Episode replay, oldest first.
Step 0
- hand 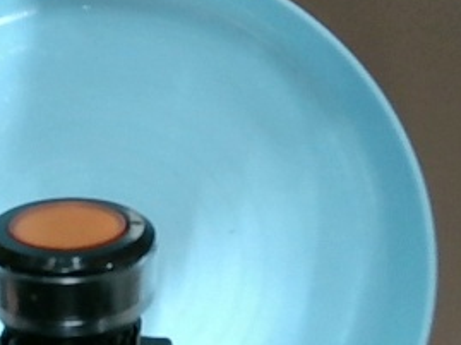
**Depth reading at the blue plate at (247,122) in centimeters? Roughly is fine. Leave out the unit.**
19

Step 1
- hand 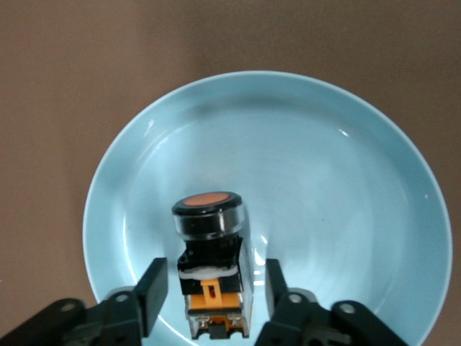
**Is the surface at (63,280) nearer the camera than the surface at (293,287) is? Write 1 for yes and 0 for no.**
0

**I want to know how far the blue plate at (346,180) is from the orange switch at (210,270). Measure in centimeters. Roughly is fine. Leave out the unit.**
8

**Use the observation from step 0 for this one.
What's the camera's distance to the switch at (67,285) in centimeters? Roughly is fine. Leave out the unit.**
12

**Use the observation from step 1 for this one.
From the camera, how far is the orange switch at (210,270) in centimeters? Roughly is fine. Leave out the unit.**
12

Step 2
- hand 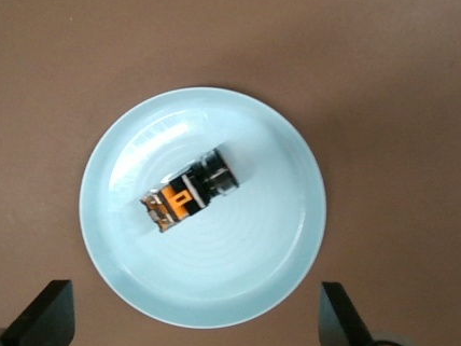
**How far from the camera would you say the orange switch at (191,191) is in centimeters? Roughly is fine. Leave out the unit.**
29

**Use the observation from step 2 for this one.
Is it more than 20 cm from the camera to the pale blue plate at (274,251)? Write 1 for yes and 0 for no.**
1

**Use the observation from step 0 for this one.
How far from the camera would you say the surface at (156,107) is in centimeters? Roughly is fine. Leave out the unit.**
19

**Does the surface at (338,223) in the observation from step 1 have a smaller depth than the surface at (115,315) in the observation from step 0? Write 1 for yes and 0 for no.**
0

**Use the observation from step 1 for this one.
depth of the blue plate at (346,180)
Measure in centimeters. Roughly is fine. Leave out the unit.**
14

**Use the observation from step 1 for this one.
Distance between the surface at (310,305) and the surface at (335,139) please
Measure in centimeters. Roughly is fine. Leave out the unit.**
8

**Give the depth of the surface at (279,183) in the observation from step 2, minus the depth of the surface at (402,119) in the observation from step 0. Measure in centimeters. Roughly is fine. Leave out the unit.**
12

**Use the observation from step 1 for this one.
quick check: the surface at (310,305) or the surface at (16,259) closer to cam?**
surface at (310,305)

